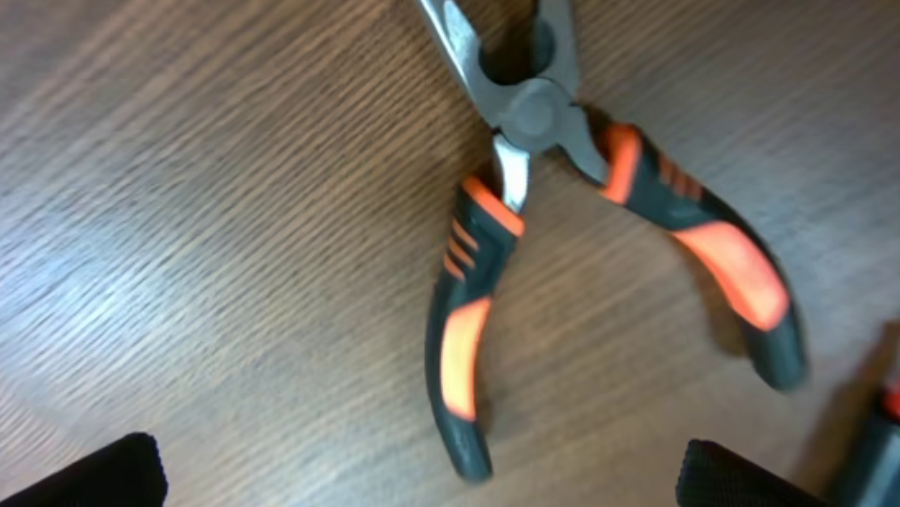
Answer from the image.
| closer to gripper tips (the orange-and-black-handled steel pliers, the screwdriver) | the orange-and-black-handled steel pliers |
